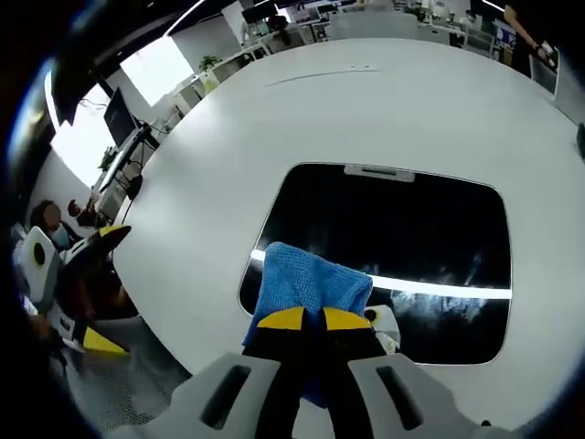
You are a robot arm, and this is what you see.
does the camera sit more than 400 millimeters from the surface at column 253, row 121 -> no
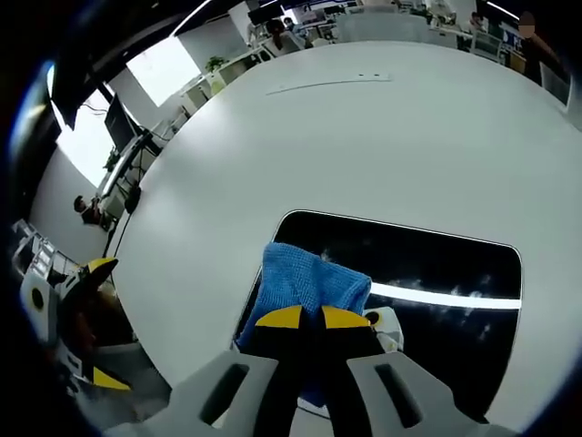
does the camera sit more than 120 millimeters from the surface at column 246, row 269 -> yes
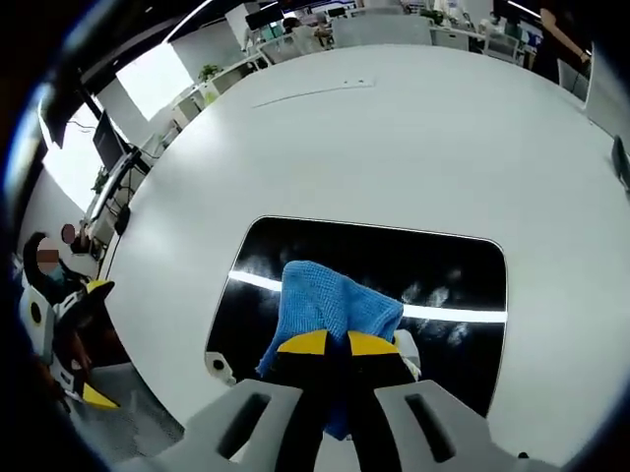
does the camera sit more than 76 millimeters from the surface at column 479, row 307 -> yes
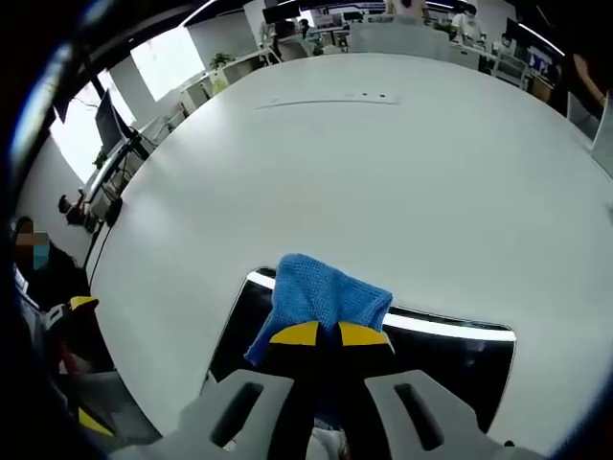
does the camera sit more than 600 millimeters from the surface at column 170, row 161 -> no
